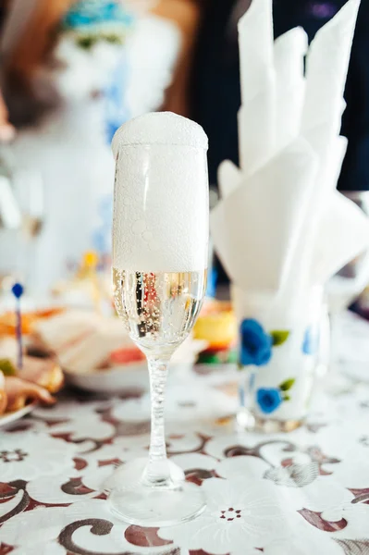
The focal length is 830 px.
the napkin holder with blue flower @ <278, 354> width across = 5.3 cm.
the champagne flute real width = 5.0 cm.
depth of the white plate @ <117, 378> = 62.7 cm.
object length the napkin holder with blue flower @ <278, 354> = 9.0 cm.
